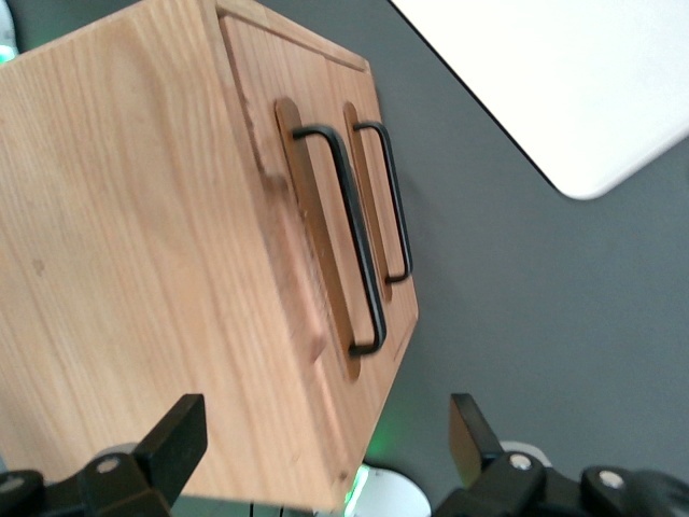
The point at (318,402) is 33.1 cm above the tabletop.
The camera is 53.9 cm above the tabletop.
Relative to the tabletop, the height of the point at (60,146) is 33.8 cm.
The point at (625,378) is 0.0 cm above the tabletop.
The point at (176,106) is 33.9 cm above the tabletop.
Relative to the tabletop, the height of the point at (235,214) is 33.9 cm.
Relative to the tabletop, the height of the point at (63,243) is 33.9 cm.
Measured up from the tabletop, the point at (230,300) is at 33.8 cm.
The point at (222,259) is 33.9 cm above the tabletop.
